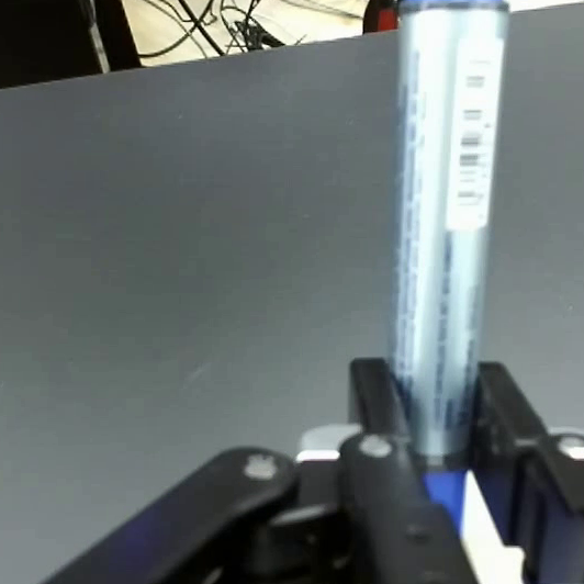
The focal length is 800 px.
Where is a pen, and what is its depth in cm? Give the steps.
Position in the image: (448, 199)
Endpoints: (399, 214), (490, 222)
Size in pixels = √((490 - 399)² + (222 - 214)²) = 91 px
Physical size ≈ 1.7 cm
Distance = focal length · physical size / size in pixels = 800 · 1.7 / 91 = 14.9 cm
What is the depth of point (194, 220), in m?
0.370
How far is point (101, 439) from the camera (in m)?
0.317
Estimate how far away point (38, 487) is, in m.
0.308
